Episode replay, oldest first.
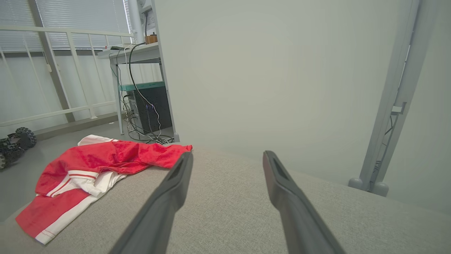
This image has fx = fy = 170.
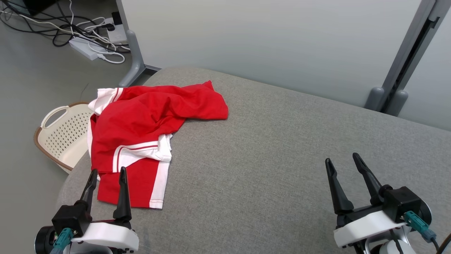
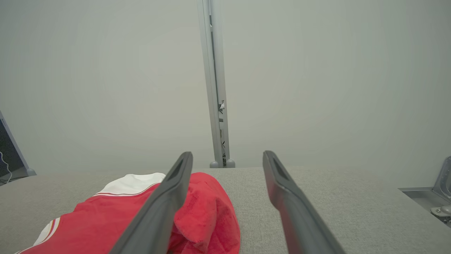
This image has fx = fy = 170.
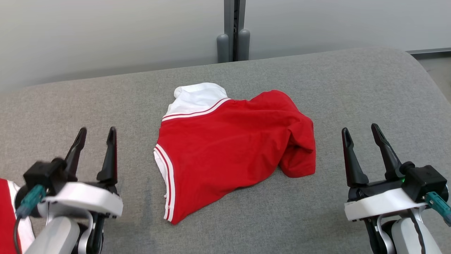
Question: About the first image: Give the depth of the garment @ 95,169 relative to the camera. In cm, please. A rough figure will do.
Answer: ~37 centimetres.

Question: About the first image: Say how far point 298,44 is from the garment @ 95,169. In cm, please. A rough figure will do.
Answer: ~65 centimetres.

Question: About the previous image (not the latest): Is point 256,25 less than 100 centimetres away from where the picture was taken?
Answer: Yes.

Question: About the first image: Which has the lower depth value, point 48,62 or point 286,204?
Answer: Point 286,204.

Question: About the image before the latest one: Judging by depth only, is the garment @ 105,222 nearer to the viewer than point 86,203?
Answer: Yes.

